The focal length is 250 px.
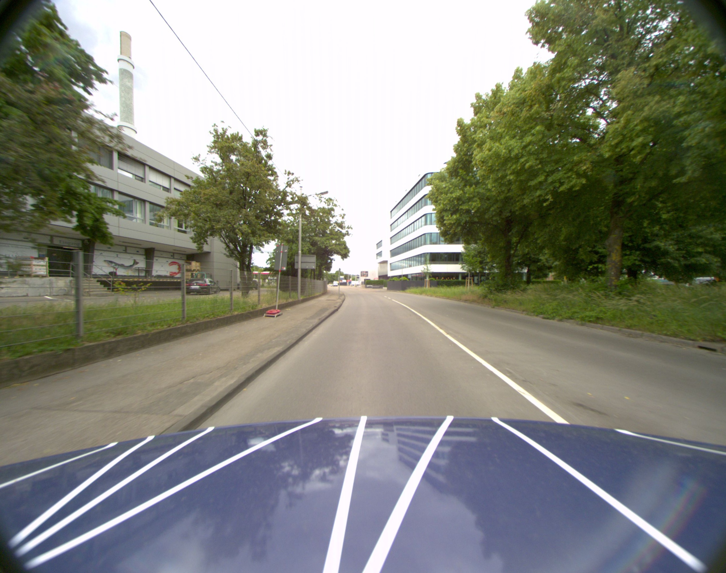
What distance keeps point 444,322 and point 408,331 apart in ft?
8.91

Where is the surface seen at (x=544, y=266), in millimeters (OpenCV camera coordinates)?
(19663, -2512, 27794)

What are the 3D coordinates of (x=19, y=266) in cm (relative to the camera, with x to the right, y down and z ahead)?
(-489, -33, 361)

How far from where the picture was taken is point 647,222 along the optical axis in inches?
424

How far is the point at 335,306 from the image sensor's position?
19.5m

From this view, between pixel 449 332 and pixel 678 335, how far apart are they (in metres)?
5.80

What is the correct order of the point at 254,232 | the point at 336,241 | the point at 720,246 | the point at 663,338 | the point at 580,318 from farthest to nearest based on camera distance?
the point at 336,241 > the point at 720,246 > the point at 254,232 > the point at 580,318 > the point at 663,338

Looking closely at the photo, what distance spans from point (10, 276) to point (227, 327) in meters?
5.41

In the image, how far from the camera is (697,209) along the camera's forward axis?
9.66m

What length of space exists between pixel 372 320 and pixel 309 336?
3.97 meters

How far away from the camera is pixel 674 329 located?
6943mm

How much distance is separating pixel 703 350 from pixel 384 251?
2892 inches

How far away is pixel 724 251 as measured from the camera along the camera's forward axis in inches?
625

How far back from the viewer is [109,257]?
21.7m

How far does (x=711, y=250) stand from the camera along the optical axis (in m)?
15.4

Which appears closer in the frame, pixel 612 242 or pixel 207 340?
pixel 207 340

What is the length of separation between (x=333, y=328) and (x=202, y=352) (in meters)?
5.16

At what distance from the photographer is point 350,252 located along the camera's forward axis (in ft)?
119

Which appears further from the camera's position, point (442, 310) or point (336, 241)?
point (336, 241)

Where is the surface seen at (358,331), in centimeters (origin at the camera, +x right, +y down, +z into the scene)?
(-25, 161, 983)

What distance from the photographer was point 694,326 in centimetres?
675

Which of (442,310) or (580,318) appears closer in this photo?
(580,318)

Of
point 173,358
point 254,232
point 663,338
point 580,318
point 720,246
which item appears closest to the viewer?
point 173,358
